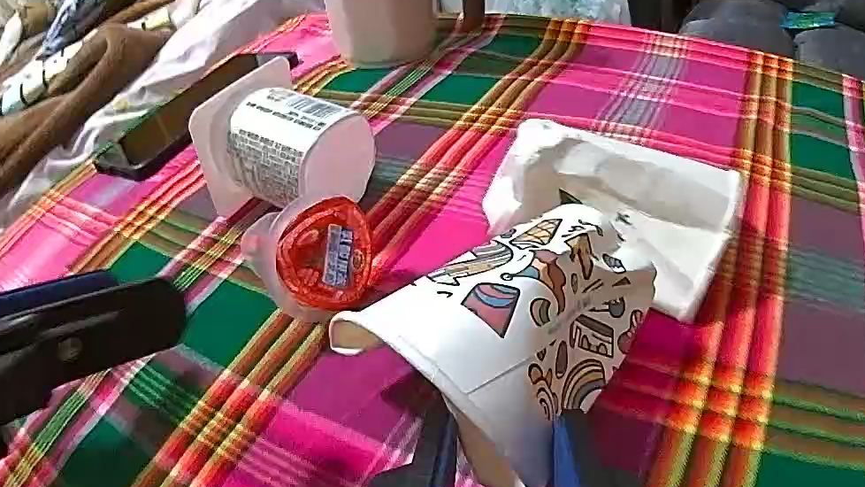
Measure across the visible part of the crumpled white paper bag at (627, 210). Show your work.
Physical size ≈ 8.9 cm
Edges: (506, 155), (723, 253)
Size in pixels = √((723 − 506)² + (253 − 155)²) = 238 px
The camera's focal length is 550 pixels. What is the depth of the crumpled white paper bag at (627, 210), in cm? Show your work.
Depth = focal length × physical size / size in pixels = 550 × 8.9 / 238 = 20.6 cm
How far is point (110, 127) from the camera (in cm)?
54.0
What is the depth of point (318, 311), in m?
0.179
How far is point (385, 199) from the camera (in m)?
0.245
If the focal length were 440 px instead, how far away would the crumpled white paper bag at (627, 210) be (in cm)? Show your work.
Depth = focal length × physical size / size in pixels = 440 × 8.9 / 238 = 16.5 cm
